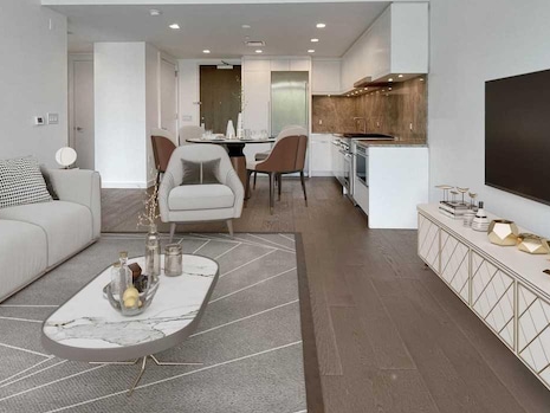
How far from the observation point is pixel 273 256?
13.9 feet

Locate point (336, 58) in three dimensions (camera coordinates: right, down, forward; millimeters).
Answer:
(1232, -2963, 9899)

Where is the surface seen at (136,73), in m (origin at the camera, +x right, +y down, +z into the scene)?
(-2.28, -2.18, 8.17)

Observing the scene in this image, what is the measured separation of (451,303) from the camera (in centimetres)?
316

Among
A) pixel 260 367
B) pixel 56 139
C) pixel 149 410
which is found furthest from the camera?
pixel 56 139

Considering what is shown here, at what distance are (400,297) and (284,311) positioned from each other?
799 mm

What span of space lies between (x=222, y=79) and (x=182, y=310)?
939cm

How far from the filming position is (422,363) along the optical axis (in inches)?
92.9

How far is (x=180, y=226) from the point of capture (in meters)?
5.39

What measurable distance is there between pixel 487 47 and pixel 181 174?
2.91 meters

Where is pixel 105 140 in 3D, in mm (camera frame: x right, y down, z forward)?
(-2850, -1120, 8409)

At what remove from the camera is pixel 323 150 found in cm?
1006

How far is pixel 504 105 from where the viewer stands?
3208mm

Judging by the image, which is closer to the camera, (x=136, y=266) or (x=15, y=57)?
(x=136, y=266)

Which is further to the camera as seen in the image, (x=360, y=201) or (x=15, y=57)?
(x=360, y=201)

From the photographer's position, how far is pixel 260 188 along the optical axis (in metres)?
8.61

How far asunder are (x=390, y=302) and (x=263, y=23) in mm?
4465

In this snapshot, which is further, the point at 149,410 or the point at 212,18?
the point at 212,18

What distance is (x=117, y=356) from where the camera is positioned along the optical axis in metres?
1.75

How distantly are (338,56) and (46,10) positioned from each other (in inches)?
224

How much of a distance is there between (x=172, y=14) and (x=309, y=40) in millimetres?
2637

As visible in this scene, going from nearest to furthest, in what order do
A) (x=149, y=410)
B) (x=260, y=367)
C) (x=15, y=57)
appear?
1. (x=149, y=410)
2. (x=260, y=367)
3. (x=15, y=57)

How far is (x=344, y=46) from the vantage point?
839cm
